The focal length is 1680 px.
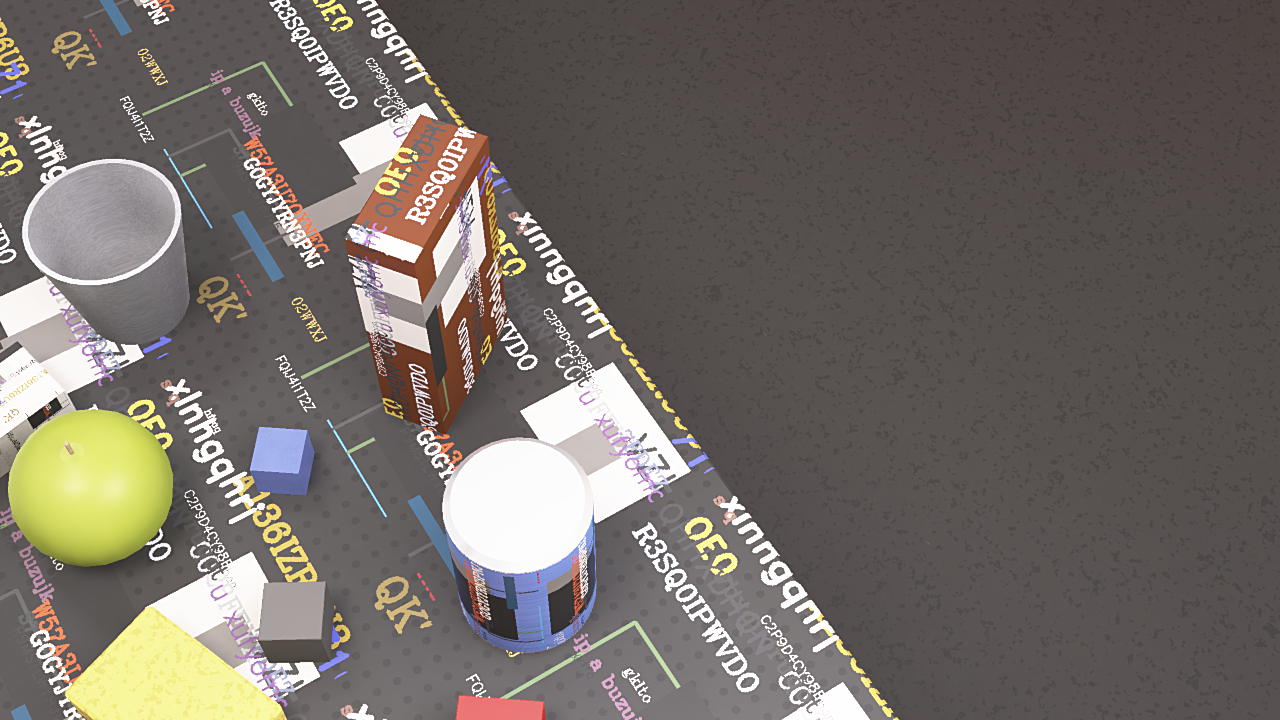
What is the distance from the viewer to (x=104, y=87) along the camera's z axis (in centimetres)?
109.9

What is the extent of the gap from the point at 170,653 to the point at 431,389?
7.64 inches

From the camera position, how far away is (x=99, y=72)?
1106 mm

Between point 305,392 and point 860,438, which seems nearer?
point 305,392

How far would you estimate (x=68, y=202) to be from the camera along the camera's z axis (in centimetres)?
96.9

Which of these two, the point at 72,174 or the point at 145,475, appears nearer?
the point at 145,475

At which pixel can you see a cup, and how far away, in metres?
(112, 241), 1.006 metres

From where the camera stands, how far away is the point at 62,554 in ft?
2.882

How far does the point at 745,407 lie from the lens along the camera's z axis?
1927mm

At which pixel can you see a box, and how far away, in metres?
[430,272], 0.846 metres

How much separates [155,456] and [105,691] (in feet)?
0.408

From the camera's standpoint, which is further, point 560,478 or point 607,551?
point 607,551

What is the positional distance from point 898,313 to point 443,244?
1.215 m

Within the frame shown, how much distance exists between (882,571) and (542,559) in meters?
1.069

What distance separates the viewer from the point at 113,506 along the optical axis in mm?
868

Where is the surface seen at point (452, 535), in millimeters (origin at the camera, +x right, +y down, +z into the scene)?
(-91, 85, 814)

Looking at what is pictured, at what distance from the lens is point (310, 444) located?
0.947m

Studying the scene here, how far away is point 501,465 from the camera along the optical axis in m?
0.831

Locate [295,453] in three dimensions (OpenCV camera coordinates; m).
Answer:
(-0.190, 0.052, 0.929)
